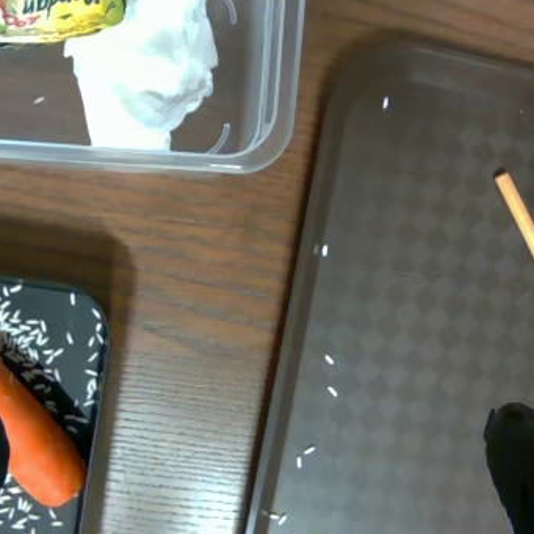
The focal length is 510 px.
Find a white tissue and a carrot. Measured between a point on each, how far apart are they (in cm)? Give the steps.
White tissue: at (144, 63), depth ≈ 24.7 cm
Carrot: at (47, 465), depth ≈ 24.6 cm
Gap across the image ≈ 20.1 cm
Depth gap = 24.7 − 24.6 = 0.1 cm
Distance = √(gap across the image² + depth gap²) = √(20.1² + 0.1²) = 20.1 cm
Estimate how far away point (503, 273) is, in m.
0.290
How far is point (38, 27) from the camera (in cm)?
23.0
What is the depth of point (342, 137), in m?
0.279
